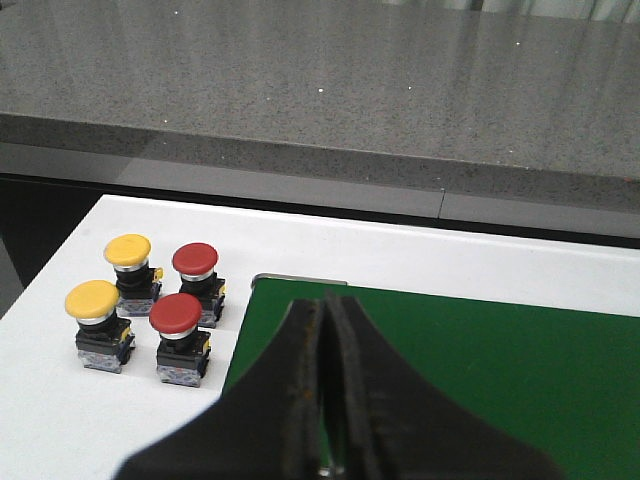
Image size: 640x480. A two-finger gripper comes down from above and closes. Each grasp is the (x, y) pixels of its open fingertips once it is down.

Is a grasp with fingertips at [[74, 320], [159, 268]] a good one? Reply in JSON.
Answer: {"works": false, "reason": "finger_hits_object"}

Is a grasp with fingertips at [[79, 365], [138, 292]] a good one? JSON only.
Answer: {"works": true}

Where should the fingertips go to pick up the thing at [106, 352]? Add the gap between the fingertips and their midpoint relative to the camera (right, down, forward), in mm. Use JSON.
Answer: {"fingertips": [[59, 338], [138, 309]], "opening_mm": 60, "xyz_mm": [-176, 84, 394]}

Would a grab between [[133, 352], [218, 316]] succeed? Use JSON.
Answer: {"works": true}

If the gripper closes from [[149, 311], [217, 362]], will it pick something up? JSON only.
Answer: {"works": true}

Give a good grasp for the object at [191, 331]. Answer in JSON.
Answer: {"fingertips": [[139, 348], [217, 327]]}

